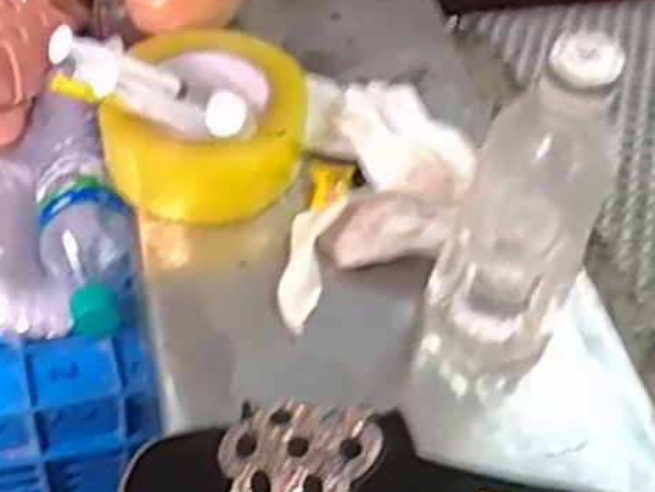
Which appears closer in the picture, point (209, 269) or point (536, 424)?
point (536, 424)

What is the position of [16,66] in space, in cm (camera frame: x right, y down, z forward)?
(-22.3, -12.9, 70.0)

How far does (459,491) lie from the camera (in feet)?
1.531

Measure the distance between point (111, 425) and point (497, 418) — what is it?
25.8cm

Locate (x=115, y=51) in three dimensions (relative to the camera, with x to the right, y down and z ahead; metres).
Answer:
(-0.121, -0.110, 0.562)

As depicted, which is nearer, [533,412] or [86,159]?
[533,412]

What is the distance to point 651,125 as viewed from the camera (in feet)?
2.413

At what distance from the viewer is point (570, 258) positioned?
19.52 inches

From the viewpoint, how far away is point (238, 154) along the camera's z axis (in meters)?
0.566

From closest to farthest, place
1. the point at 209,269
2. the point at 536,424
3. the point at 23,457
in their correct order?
the point at 536,424, the point at 209,269, the point at 23,457

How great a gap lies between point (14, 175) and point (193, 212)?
19.9cm

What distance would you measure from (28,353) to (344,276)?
0.220m

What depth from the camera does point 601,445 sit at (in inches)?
19.84

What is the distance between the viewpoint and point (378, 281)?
1.852 ft

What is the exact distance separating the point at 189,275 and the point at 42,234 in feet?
0.456

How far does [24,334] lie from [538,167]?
1.158 feet

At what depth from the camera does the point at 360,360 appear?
530 millimetres

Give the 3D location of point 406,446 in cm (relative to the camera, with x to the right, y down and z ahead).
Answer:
(3.8, 9.7, 48.2)

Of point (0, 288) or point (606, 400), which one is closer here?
point (606, 400)

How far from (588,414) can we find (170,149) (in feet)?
0.874

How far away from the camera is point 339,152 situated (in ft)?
2.024

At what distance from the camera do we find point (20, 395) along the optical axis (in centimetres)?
61.8

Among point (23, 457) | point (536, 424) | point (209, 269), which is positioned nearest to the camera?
point (536, 424)
